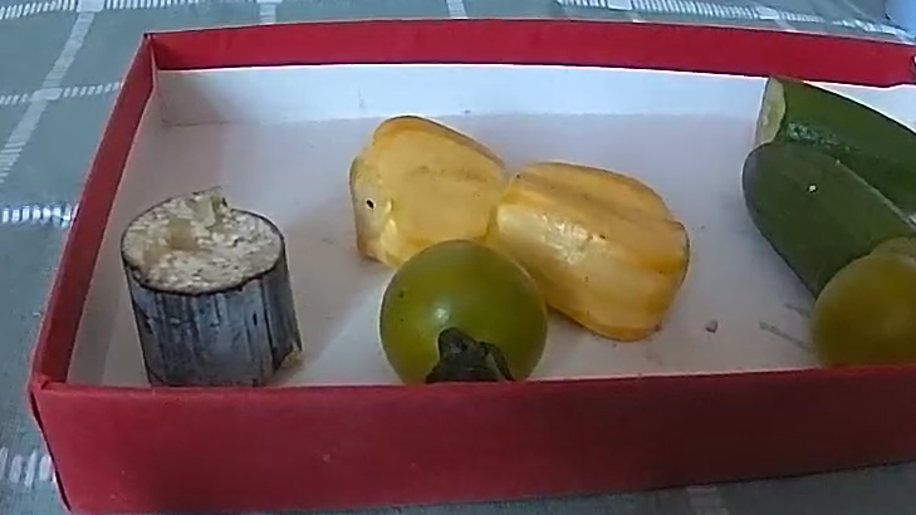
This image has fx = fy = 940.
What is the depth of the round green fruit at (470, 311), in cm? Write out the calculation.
True size ≈ 3.5 cm
Edge pixels: (378, 314), (546, 310)
Size in pixels = √((546 − 378)² + (314 − 310)²) = 168 px
Depth = focal length × true size ÷ size in pixels = 940 × 3.5 ÷ 168 = 19.6 cm
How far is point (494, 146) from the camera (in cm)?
29.9
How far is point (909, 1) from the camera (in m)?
0.466
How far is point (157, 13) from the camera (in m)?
0.428
